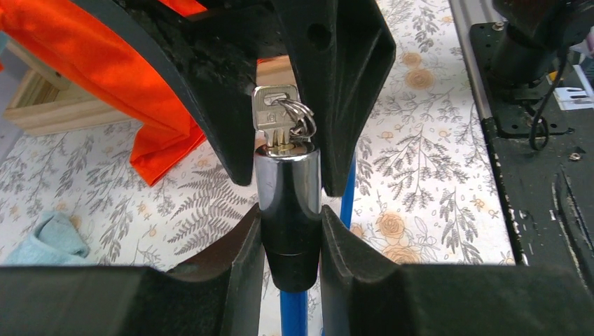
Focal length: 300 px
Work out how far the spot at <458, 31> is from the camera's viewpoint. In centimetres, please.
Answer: 45.4 cm
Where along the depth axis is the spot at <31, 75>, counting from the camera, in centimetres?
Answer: 48.7 cm
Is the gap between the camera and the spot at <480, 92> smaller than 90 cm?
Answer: yep
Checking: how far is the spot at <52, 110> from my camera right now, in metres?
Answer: 0.445 m
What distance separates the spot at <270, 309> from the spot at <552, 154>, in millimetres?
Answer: 350 mm
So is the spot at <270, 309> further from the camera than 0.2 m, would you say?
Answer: yep
